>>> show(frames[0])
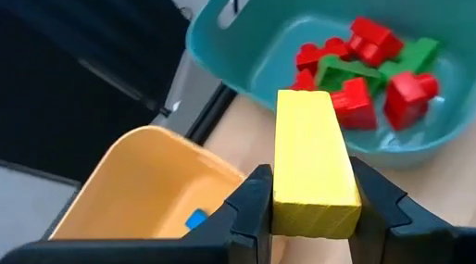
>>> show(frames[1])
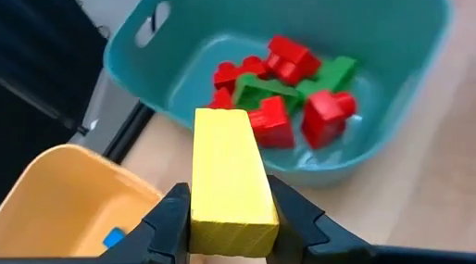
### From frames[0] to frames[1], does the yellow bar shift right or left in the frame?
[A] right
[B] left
[B] left

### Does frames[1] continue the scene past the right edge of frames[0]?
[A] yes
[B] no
[A] yes

